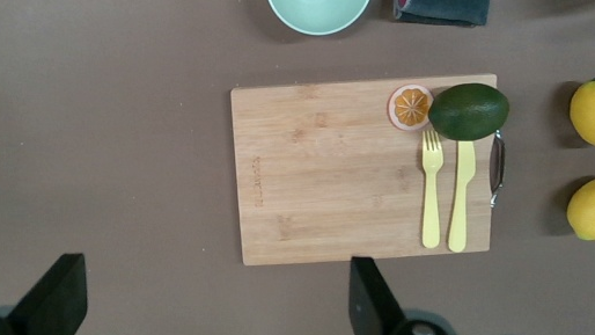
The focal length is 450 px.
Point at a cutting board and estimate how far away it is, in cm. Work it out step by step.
Location: (330, 177)
Endpoints: (363, 81), (373, 256)
Apparent span = sqrt((373 - 363)^2 + (256 - 81)^2) = 175 px
Actual span ≈ 23.5 cm
Distance = focal length * actual span / apparent span = 450 * 23.5 / 175 = 60.4 cm
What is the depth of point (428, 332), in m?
0.103
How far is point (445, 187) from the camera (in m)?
0.574
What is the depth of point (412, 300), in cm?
61.8
